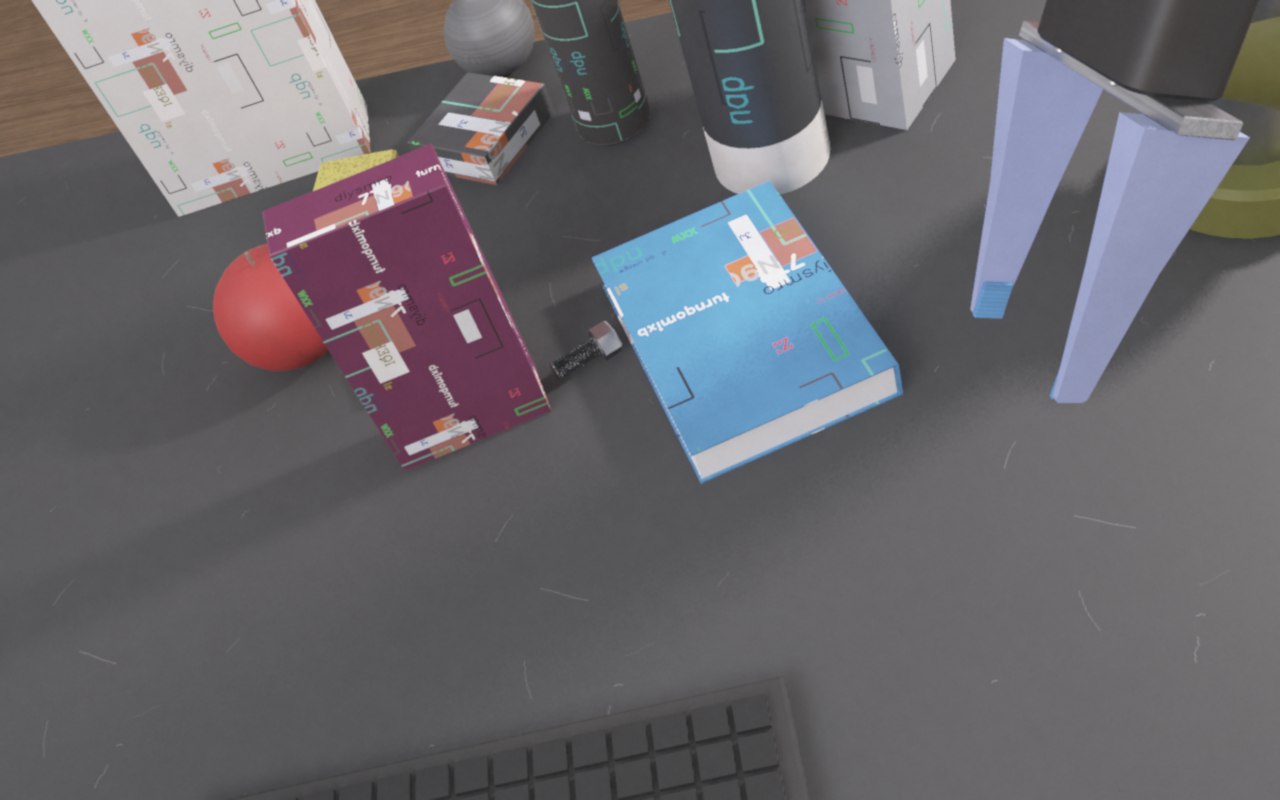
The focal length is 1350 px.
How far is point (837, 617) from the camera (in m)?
0.646
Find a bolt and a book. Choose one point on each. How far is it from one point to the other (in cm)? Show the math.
Bolt: pixel (589, 350), depth ≈ 78.5 cm
Book: pixel (745, 331), depth ≈ 74.7 cm
Gap in the image plane ≈ 8.8 cm
Depth gap = 78.5 - 74.7 = 3.8 cm
Straight-line distance = √(gap in the image plane² + depth gap²) = √(8.8² + 3.8²) = 9.6 cm
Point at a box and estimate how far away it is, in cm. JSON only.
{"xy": [484, 126], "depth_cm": 92.9}
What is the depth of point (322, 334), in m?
0.690
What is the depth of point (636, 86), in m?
0.900
